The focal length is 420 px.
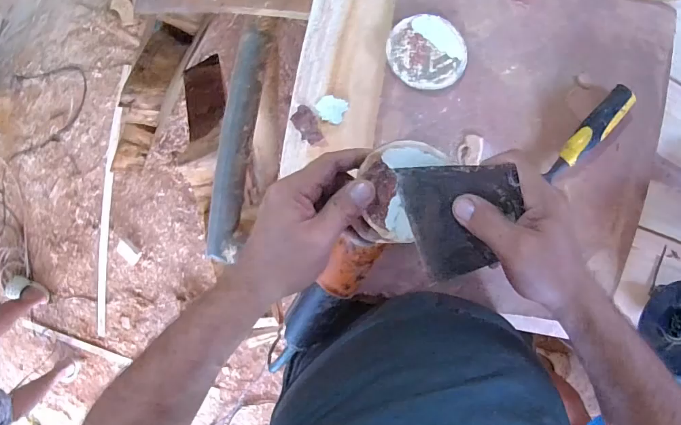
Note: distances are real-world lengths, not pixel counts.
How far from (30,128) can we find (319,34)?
155.0 cm

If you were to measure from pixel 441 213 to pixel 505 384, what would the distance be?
0.146m

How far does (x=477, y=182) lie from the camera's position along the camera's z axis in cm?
31.6

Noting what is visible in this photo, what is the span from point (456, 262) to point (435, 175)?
0.081 metres

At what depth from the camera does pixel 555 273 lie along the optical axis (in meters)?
0.275

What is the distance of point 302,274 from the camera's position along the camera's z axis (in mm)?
320

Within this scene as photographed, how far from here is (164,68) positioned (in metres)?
0.711

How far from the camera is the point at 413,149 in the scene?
0.333 metres

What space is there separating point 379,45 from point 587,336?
1.163 ft

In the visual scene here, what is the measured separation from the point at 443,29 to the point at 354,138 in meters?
0.158

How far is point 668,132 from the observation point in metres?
0.422

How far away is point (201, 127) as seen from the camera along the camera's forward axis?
0.908 meters

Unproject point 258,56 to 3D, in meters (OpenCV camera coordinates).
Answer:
(-0.113, -0.217, 0.540)

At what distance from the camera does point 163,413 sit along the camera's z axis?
30.2 cm

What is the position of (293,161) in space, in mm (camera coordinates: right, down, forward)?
(-52, -58, 466)

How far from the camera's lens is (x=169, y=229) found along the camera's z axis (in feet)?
4.619

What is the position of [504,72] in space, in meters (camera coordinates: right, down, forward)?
(0.175, -0.165, 0.427)
